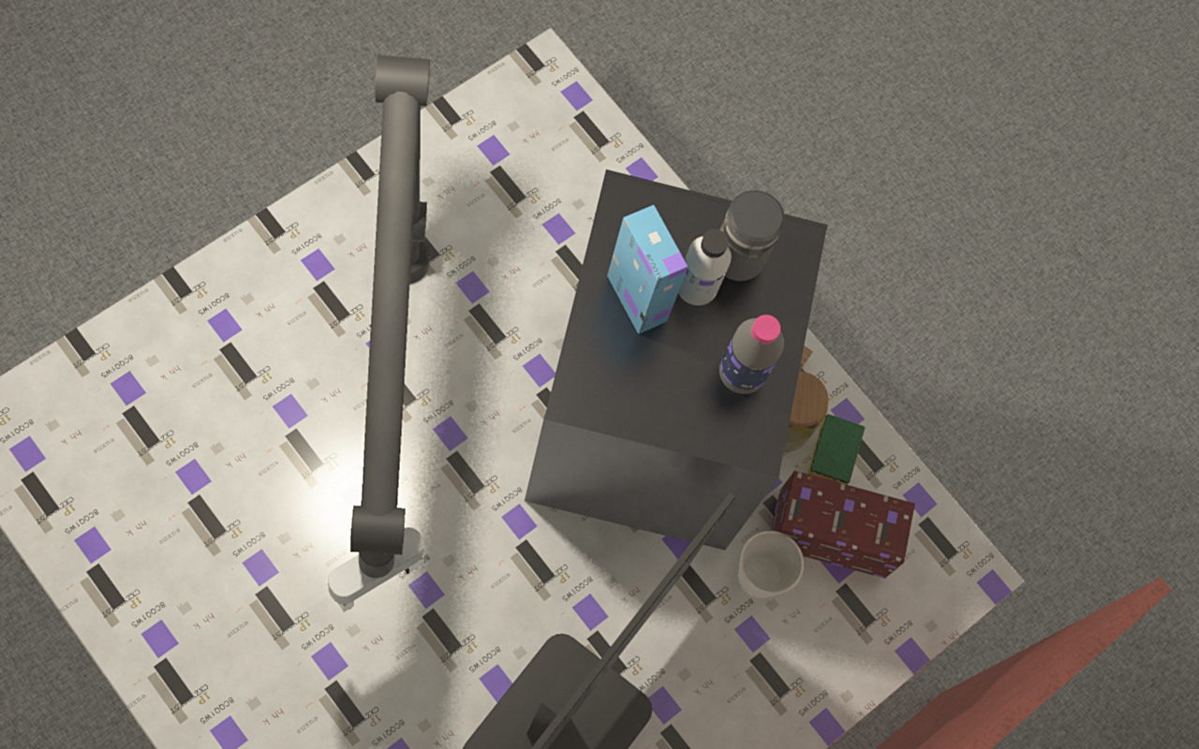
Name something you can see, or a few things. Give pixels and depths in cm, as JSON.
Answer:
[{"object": "sponge", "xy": [836, 449], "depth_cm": 231.5}]

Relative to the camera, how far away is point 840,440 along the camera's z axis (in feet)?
7.61

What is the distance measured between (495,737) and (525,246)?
698 millimetres

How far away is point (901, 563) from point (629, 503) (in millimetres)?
371

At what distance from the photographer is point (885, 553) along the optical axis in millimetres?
2198

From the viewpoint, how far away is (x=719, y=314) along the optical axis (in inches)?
78.85

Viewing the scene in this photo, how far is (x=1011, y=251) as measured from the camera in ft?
10.37

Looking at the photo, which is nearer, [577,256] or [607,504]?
[607,504]

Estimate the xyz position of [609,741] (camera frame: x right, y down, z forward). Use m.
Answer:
(0.013, 0.476, 2.164)

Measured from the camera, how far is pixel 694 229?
203.7cm

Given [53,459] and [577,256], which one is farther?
[577,256]

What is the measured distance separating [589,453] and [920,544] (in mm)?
560

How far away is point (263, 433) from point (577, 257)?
511 mm

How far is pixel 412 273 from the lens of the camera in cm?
232.9

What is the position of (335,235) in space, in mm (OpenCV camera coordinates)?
(-375, -198, 2372)

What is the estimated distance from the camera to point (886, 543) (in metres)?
2.20

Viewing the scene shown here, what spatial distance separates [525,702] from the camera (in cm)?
216.9

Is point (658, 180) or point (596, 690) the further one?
point (658, 180)
